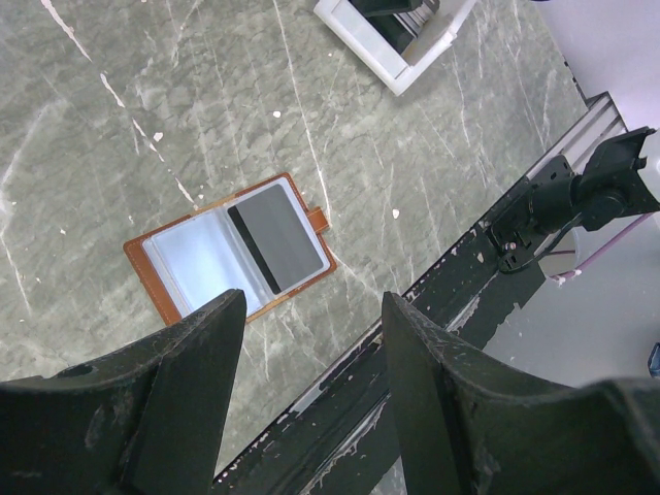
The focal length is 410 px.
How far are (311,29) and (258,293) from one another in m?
0.279

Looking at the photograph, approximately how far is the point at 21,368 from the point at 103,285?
0.075 m

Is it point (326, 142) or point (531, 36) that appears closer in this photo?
point (326, 142)

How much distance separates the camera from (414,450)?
0.328 ft

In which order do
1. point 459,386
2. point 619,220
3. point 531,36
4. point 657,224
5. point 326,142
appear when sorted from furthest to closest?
1. point 657,224
2. point 619,220
3. point 531,36
4. point 326,142
5. point 459,386

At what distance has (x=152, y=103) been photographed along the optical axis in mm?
337

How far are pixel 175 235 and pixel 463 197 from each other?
1.086ft

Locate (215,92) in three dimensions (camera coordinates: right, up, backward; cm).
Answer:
(-10.3, 14.2, -36.3)

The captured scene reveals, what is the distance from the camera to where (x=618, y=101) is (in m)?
0.656

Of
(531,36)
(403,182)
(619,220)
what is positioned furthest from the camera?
(619,220)

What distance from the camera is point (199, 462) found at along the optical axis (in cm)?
10.8

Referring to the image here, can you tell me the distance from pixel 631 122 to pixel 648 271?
248 millimetres

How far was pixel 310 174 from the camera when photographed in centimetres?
39.6

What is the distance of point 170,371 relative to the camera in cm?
8.9

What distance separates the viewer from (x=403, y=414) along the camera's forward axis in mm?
112

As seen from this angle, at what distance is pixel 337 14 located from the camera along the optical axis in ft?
1.305

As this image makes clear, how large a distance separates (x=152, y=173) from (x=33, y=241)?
0.098 meters

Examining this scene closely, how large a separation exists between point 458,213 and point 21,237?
1.382 feet

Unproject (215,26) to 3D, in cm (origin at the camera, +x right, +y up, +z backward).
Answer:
(-10.5, 20.7, -37.0)

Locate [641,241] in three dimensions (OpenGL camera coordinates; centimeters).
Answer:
(51.5, 1.4, -65.7)

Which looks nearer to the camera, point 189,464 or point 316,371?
point 189,464

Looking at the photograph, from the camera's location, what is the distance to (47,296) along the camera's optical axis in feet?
0.946
